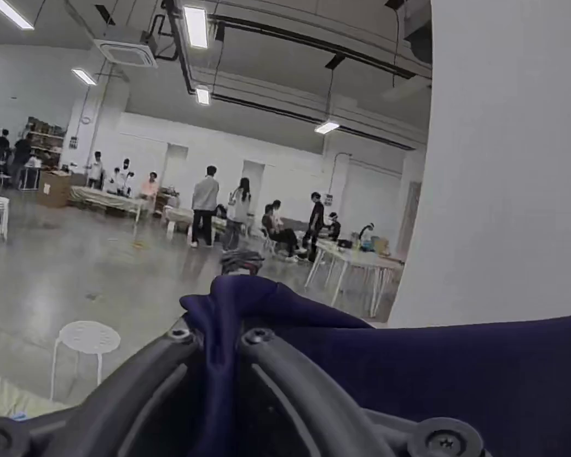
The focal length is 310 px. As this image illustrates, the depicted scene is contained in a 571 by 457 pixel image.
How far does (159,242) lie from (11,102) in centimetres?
721.9

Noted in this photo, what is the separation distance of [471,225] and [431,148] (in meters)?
0.492

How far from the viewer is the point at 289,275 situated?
5.949 meters

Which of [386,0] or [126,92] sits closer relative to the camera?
[386,0]

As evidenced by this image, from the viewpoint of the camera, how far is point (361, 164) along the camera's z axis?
28.913 ft

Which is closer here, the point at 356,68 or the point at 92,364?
the point at 92,364

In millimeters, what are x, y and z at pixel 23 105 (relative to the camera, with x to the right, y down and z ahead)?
(-7847, -3602, 6600)

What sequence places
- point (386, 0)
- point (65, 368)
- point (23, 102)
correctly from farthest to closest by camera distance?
point (23, 102) > point (386, 0) > point (65, 368)

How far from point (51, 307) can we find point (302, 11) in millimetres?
6794

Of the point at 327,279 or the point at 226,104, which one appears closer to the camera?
the point at 327,279

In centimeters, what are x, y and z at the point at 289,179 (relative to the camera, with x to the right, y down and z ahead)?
(12.0, -135.3, 858.2)

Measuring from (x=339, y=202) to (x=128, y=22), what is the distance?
7.769 metres

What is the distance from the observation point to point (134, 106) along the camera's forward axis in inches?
294.26

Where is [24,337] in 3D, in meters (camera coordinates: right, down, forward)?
(-1.739, 0.846, 1.567)

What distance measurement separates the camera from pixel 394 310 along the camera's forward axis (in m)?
1.515

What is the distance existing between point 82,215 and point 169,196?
2.514 meters

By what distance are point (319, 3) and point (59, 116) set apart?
770.9 centimetres

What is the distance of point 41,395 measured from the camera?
3.911ft

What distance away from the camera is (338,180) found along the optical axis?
875.0 cm

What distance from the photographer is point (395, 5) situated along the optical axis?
4856 millimetres

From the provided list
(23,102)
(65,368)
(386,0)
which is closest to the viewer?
(65,368)

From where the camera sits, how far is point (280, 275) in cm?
575.6

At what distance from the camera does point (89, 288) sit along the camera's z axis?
278.4 cm
